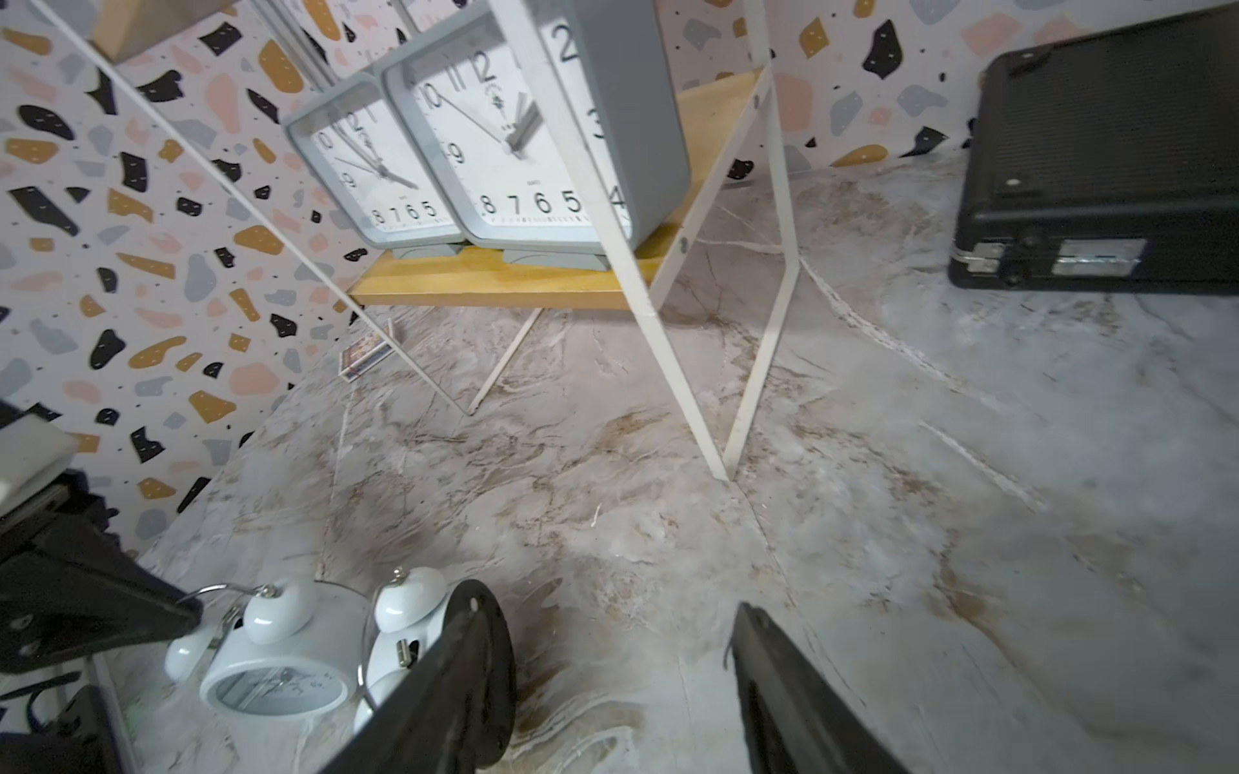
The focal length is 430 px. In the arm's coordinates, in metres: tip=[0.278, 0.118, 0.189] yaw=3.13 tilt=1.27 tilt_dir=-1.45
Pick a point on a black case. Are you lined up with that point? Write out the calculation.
Black case: pixel (1099, 202)
Going straight down, the gripper lands at: (752, 749)
Gap right in the picture ≈ 0.248 m
Gap up in the picture ≈ 0.209 m
Picture right, in the arm's axes = (cos(yaw), sin(yaw)) = (cos(3.13), sin(3.13)) = (-1.000, 0.012)
Picture up, in the arm's axes = (-sin(yaw), cos(yaw)) = (-0.012, -1.000)
Move = gap right · picture right + gap up · picture up = 0.248 · (-1.000, 0.012) + 0.209 · (-0.012, -1.000) = (-0.251, -0.206) m
New position = tip + move = (0.278, 0.118) + (-0.251, -0.206) = (0.027, -0.088) m
Length of the move = √((-0.251)² + (-0.206)²) = 0.325 m
Lined up (within 0.02 m)? 0.325 ≥ 0.02, so no
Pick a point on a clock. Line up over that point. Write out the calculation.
Clock: pixel (346, 133)
Going straight down, the gripper lands at: (752, 749)
Gap right in the picture ≈ -0.156 m
Gap up in the picture ≈ 0.270 m
Picture right, in the arm's axes = (cos(yaw), sin(yaw)) = (cos(3.13), sin(3.13)) = (-1.000, 0.012)
Picture up, in the arm's axes = (-sin(yaw), cos(yaw)) = (-0.012, -1.000)
Move = gap right · picture right + gap up · picture up = -0.156 · (-1.000, 0.012) + 0.270 · (-0.012, -1.000) = (0.153, -0.272) m
New position = tip + move = (0.278, 0.118) + (0.153, -0.272) = (0.431, -0.154) m
Length of the move = √(0.153² + (-0.272)²) = 0.312 m
Lined up already (within 0.02 m)? 0.312 ≥ 0.02, so no
